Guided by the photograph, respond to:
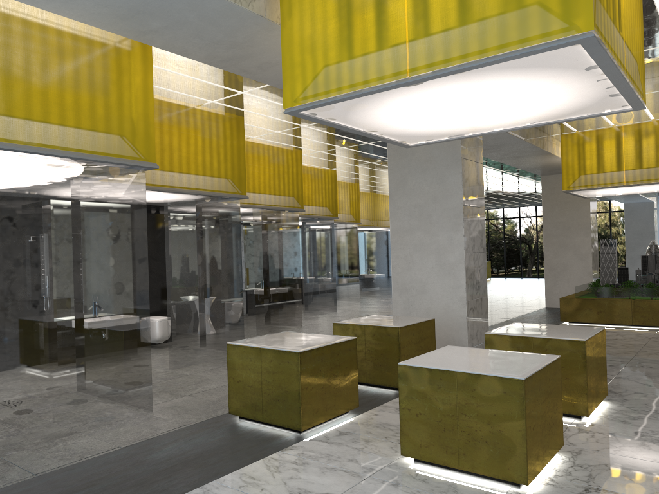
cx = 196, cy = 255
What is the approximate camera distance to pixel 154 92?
1146 centimetres

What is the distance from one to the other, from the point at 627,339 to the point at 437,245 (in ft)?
22.3

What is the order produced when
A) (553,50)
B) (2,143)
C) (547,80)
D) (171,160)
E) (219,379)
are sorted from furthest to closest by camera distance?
1. (171,160)
2. (219,379)
3. (2,143)
4. (547,80)
5. (553,50)

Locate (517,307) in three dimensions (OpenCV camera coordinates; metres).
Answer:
(13.17, 2.15, 22.55)

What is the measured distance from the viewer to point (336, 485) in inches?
226

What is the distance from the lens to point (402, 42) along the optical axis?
5556 millimetres

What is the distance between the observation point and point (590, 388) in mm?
7629

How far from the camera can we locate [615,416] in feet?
25.6

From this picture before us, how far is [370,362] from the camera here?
973cm

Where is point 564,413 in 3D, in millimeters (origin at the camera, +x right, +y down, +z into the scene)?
(5142, 2211, 7686)

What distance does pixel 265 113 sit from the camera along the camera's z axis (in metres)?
13.4

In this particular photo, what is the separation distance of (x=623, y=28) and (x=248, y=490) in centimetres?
615

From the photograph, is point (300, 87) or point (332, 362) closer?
point (300, 87)

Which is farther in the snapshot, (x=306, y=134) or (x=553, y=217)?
(x=553, y=217)

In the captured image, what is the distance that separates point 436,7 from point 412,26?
0.84 ft

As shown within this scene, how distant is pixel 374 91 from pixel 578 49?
5.79ft

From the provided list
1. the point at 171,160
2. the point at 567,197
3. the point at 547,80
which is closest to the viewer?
the point at 547,80

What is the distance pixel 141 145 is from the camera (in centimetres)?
852

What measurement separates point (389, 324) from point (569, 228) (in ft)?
55.1

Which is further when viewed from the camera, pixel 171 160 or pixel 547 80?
pixel 171 160

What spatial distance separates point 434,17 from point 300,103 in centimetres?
164

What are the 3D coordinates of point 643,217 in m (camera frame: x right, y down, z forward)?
(30.64, -2.58, 37.63)

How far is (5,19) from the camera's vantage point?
22.9 feet
